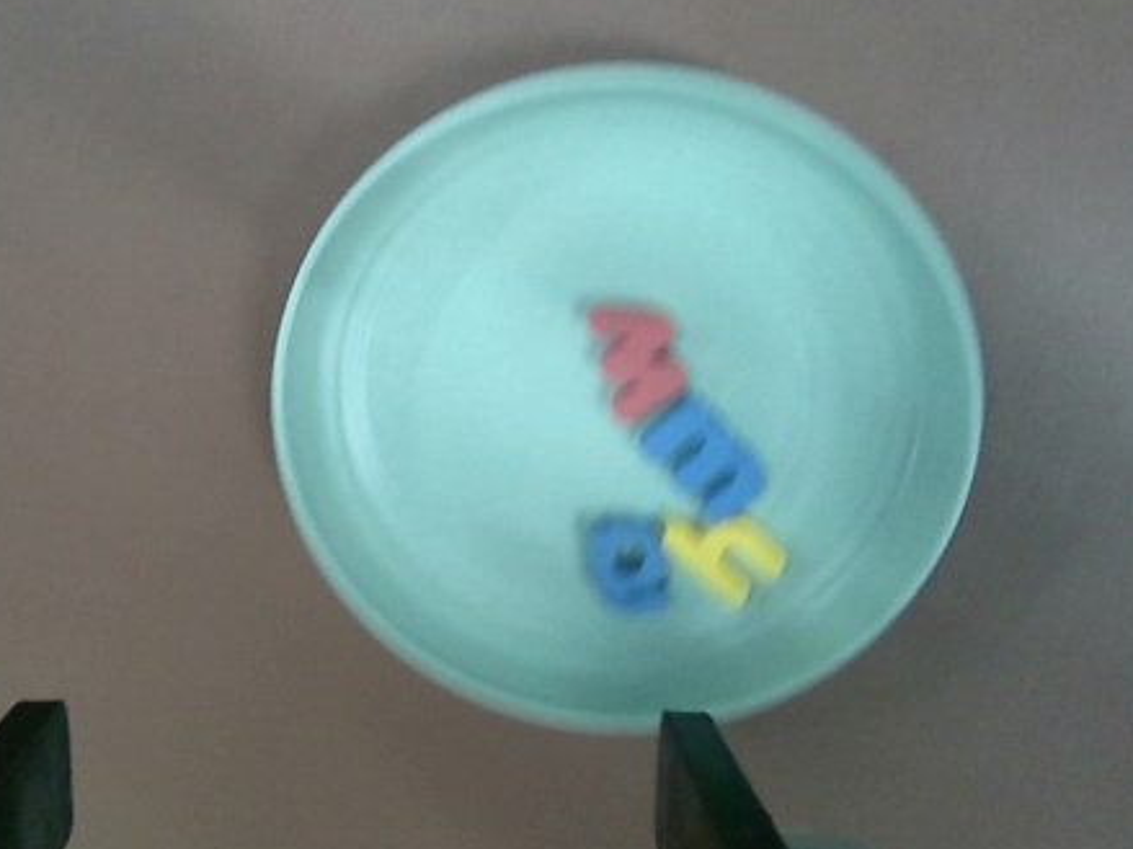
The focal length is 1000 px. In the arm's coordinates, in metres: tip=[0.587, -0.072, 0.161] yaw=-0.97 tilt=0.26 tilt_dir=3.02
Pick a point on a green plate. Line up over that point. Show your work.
Green plate: pixel (452, 442)
Where the gripper would land: (484, 434)
Offset right in the picture ≈ -0.011 m
Offset up in the picture ≈ -0.003 m
Picture right, in the arm's axes = (cos(yaw), sin(yaw)) = (cos(-0.97), sin(-0.97)) = (0.565, -0.825)
Picture up, in the arm's axes = (-sin(yaw), cos(yaw)) = (0.825, 0.565)
Move = offset right · picture right + offset up · picture up = -0.011 · (0.565, -0.825) + (-0.003) · (0.825, 0.565) = (-0.009, 0.007) m
New position = tip + move = (0.587, -0.072) + (-0.009, 0.007) = (0.578, -0.065) m
Length of the move = √((-0.009)² + 0.007²) = 0.011 m
Lined up already (within 0.02 m)? 0.011 < 0.02, so yes
